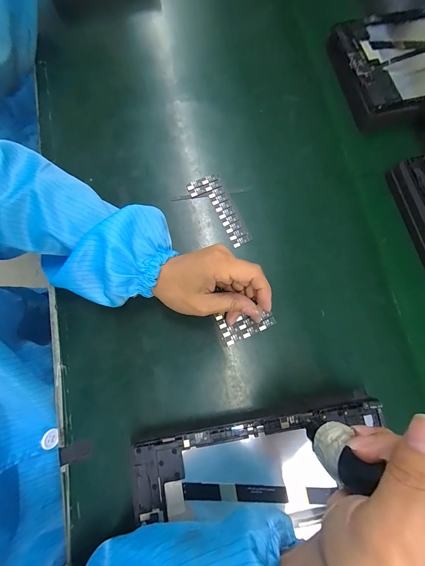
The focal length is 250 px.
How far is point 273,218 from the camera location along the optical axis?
30.9cm

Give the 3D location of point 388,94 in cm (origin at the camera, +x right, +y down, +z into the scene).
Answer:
(23.2, -24.9, 33.2)

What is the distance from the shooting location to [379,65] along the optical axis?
33.7cm

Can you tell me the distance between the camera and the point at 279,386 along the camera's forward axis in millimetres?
273

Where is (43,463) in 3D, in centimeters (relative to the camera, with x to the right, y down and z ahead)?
(-18.0, 19.3, 26.8)

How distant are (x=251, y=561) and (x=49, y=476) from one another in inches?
9.71

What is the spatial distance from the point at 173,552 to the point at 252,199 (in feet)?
1.094

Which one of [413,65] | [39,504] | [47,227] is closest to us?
[47,227]

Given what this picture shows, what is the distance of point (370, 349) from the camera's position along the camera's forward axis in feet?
0.915

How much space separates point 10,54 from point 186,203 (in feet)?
1.016

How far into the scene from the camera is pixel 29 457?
0.253m

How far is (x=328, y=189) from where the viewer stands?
1.039 ft

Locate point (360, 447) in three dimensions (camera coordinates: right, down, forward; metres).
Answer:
(0.084, 0.094, 0.143)

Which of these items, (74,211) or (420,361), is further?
(420,361)

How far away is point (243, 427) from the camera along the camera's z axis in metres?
0.243

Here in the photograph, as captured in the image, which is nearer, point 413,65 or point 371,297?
point 371,297

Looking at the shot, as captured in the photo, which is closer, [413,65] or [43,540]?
[43,540]

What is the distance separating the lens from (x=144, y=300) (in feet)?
0.939

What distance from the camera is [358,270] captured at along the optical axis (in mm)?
294

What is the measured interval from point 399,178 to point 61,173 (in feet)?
1.309

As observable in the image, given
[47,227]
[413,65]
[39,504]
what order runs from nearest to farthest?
1. [47,227]
2. [39,504]
3. [413,65]

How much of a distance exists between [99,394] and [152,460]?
0.088 m

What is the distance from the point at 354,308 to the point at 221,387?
0.573ft
